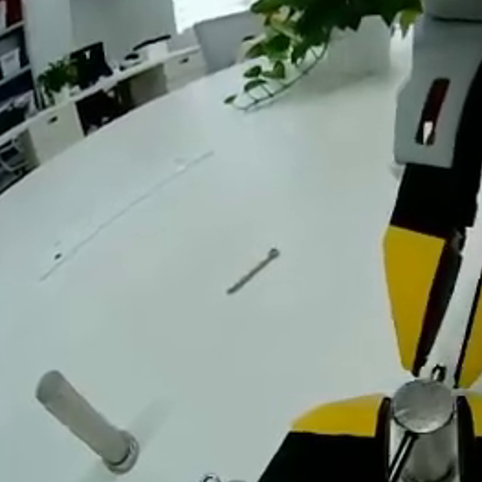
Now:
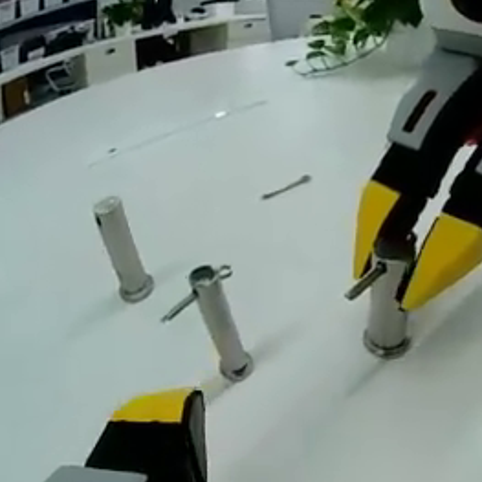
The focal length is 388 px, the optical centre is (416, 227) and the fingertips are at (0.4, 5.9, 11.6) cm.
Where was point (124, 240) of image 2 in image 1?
[83, 413]
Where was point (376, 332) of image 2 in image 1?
[414, 470]
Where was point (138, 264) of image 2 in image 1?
[111, 431]
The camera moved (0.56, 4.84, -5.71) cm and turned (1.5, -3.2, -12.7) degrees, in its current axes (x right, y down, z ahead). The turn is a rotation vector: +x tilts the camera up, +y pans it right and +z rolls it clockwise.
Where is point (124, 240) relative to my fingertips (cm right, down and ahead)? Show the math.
Match in image 1: (83, 413)
Lens distortion: too large to triangulate
Depth ≈ 18.1 cm
Right of the camera ≈ -17.2 cm
Down from the camera ≈ 0.8 cm
Offset = (right, down, depth) - fingertips = (-17.2, 0.8, 18.1) - (0.4, 5.9, 11.6) = (-17.6, -5.1, 6.5) cm
Would the fingertips close on that exact spot? no
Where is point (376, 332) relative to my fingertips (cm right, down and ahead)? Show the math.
Match in image 1: (414, 470)
Lens distortion: too large to triangulate
Depth ≈ 19.3 cm
Right of the camera ≈ -2.0 cm
Down from the camera ≈ 5.4 cm
Offset = (right, down, depth) - fingertips = (-2.0, 5.4, 19.3) - (0.4, 5.9, 11.6) = (-2.4, -0.5, 7.7) cm
Would the fingertips close on that exact spot? no
